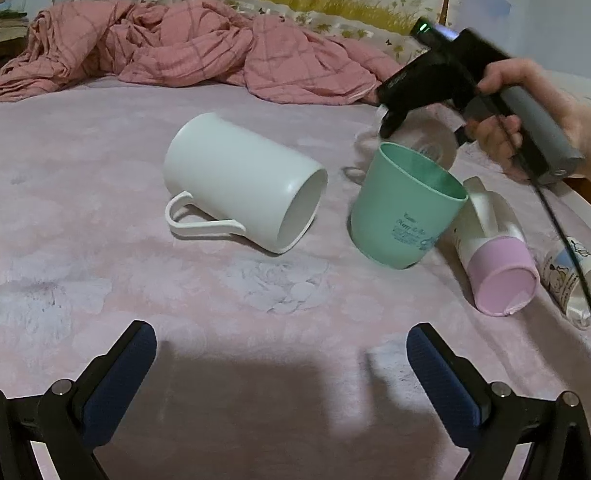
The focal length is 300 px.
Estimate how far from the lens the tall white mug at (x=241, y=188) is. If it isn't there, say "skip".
195 millimeters

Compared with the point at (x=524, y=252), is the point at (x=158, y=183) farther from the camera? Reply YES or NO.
YES

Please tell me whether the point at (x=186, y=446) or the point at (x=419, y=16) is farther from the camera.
the point at (x=419, y=16)

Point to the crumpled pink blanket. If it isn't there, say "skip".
(x=184, y=45)

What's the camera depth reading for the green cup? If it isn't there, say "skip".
215 millimeters

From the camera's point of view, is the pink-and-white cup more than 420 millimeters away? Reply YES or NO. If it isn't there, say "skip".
NO

